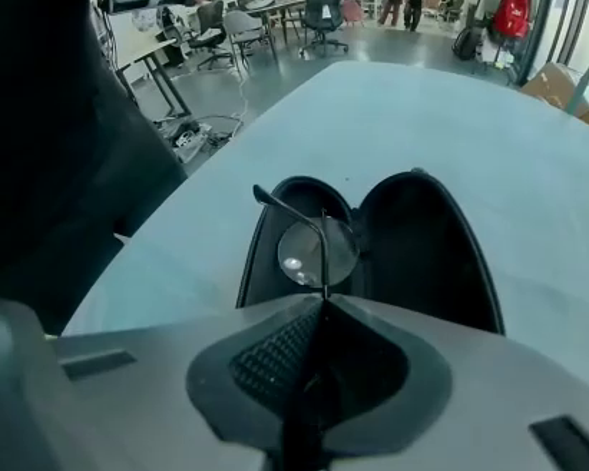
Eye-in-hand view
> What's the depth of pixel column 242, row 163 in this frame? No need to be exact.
23 centimeters
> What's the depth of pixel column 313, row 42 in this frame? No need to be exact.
231 centimeters
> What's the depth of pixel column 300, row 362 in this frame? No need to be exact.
10 centimeters
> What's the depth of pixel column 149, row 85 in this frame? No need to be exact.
274 centimeters
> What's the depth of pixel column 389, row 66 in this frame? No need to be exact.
31 centimeters
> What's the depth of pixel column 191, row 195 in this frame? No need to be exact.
22 centimeters
